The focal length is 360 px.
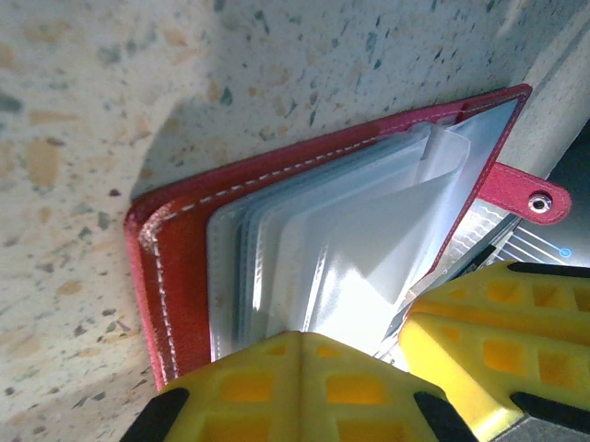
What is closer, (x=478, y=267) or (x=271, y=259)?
(x=271, y=259)

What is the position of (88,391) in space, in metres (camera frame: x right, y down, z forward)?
(-0.038, 0.032, 0.066)

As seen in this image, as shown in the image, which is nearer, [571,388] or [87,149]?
[87,149]

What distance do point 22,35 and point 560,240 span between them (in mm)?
766

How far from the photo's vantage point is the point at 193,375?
6.8cm

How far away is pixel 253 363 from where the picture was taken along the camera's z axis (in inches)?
2.86

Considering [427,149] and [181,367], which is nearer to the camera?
[181,367]

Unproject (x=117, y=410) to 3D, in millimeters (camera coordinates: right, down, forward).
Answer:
(-38, 41, 76)

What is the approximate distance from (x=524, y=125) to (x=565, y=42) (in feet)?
0.161

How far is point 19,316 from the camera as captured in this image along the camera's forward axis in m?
0.047

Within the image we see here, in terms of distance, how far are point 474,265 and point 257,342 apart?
0.416 meters

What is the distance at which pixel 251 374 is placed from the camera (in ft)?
0.231

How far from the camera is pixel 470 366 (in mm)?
96

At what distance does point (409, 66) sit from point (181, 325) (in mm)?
75

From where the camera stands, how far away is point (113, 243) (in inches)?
2.03

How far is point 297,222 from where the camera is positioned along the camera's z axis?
7.4 centimetres

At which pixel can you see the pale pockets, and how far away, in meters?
(350, 239), 0.097 meters

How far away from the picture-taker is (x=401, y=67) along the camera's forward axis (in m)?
0.080
